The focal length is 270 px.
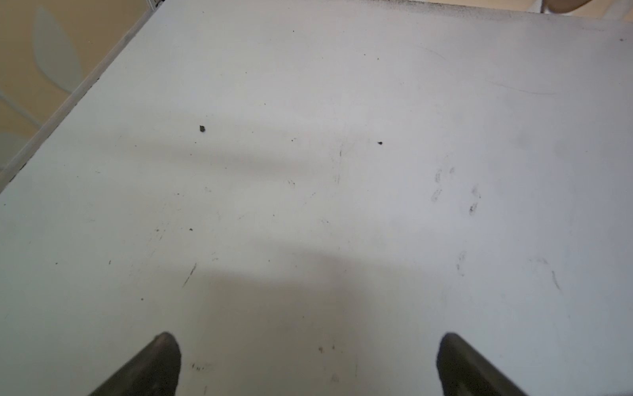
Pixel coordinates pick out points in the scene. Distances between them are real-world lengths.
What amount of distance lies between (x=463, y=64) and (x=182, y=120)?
0.269 metres

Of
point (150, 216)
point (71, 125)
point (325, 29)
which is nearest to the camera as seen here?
point (150, 216)

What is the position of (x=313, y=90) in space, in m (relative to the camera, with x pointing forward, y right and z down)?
(0.238, -0.003, -0.090)

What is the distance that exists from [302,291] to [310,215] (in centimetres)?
4.6

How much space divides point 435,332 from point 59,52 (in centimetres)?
40.7

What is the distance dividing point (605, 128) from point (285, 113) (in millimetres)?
265

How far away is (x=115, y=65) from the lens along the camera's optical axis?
248mm

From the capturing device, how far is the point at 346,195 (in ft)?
0.597

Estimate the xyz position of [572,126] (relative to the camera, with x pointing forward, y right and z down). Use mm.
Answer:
(225, 213, -56)

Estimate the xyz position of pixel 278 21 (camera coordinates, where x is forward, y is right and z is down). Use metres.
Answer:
(0.299, -0.044, -0.186)

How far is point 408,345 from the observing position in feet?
0.451

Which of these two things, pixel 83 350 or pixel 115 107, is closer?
pixel 83 350

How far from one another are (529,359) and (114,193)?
0.855ft

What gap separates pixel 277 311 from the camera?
14.3 centimetres

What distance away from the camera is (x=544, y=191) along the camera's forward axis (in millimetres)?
190

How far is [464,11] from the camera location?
32.4 cm

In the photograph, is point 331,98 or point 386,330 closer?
point 386,330

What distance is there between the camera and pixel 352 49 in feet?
0.899

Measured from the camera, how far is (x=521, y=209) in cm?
18.2

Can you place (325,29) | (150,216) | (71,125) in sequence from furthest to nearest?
(325,29)
(71,125)
(150,216)

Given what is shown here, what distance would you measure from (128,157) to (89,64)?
0.190m

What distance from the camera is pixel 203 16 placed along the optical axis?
0.300 m

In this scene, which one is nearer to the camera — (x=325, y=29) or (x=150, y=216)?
(x=150, y=216)
